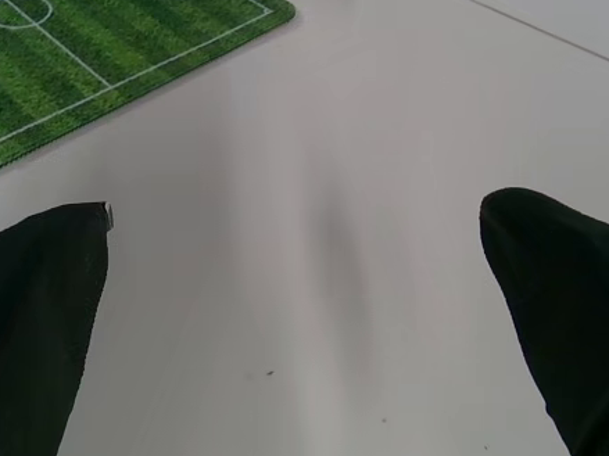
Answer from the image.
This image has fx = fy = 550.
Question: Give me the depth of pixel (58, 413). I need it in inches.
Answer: Close to 3.0 in.

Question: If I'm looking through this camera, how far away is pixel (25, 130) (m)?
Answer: Depth: 0.217 m.

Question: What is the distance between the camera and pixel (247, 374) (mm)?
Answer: 167 mm.

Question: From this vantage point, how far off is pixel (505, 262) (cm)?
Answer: About 9.4 cm from the camera.

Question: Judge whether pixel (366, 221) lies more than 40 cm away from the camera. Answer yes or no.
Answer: No.

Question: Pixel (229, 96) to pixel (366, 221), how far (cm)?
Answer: Looks like 9.0 cm.

